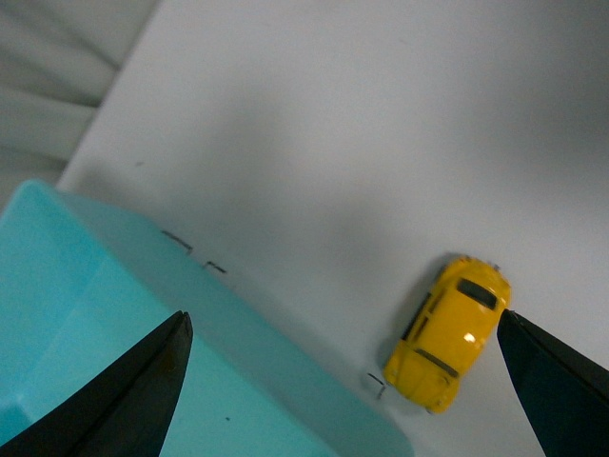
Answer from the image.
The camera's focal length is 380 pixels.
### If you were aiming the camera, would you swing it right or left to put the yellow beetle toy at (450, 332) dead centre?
Right

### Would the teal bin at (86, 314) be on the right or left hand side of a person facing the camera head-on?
Right

